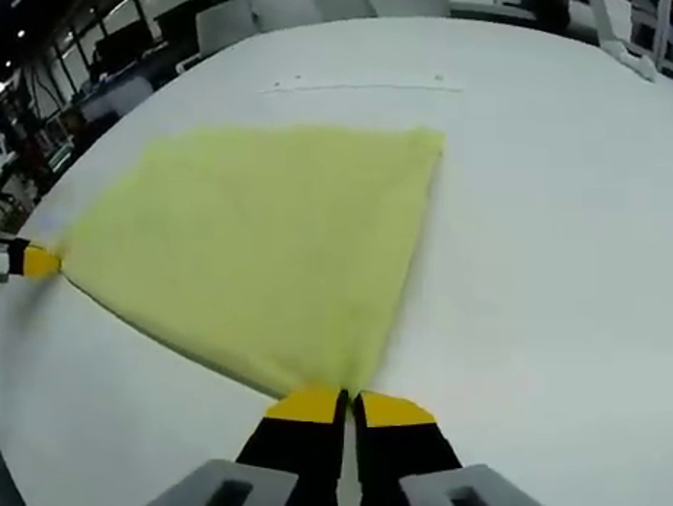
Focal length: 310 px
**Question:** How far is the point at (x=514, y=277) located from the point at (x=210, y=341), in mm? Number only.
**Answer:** 168

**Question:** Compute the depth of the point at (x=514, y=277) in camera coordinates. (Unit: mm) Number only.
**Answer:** 149

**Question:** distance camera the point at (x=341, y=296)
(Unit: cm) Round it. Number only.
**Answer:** 15

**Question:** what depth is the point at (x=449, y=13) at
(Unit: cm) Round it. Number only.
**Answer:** 132

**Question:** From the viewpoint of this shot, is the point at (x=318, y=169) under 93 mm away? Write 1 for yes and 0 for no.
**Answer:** 0

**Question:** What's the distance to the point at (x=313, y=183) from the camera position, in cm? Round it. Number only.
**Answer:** 21

